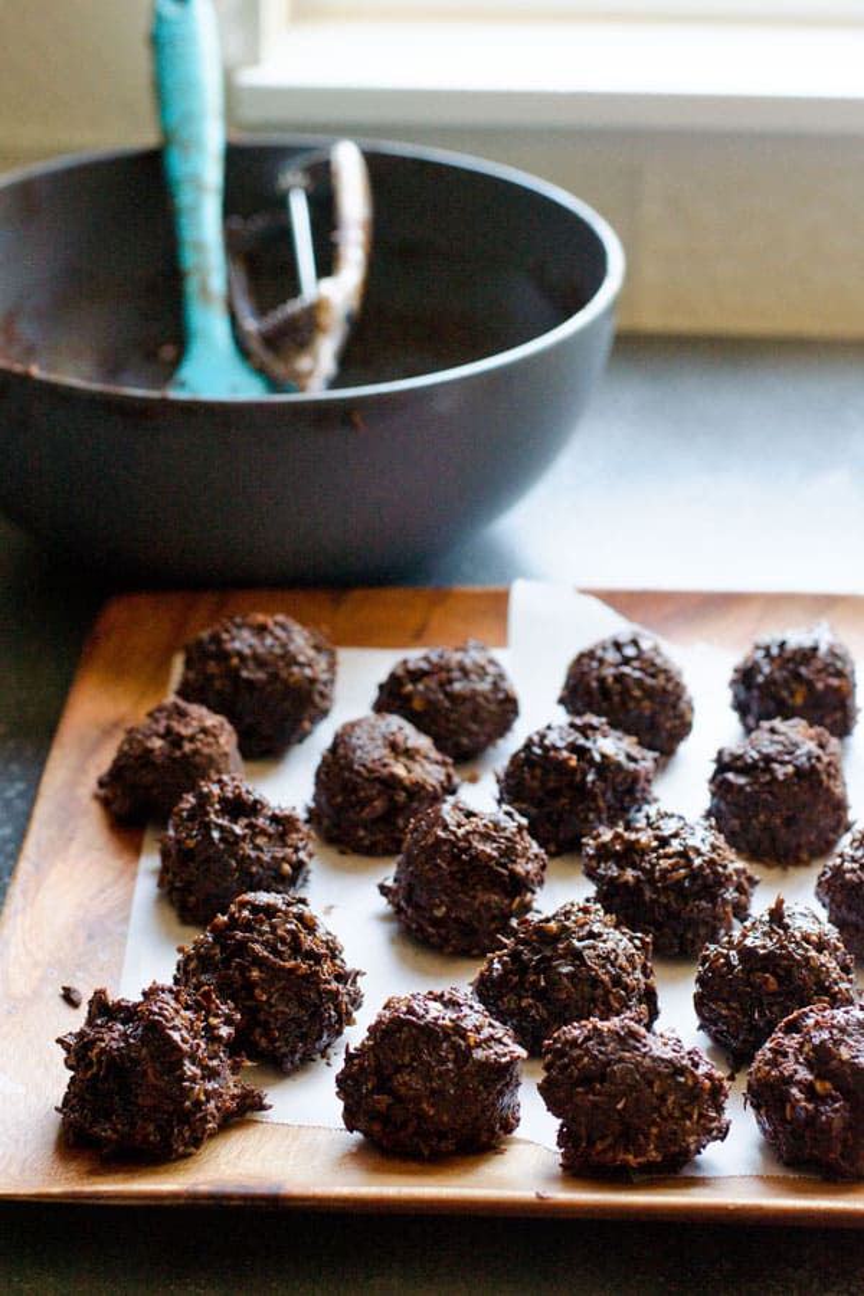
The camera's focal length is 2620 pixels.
From where this photo was taken, how far away is the rough-textured chocolate ball at pixel (x=153, y=1073)? -> about 55.6 cm
Could you tell me how far apart point (x=523, y=954) and the rough-textured chocolate ball at pixel (x=153, y=1073) really are? -> about 9.5 cm
In this image, is point (x=177, y=1021) over 30 cm away from the camera? (yes/no) -> yes
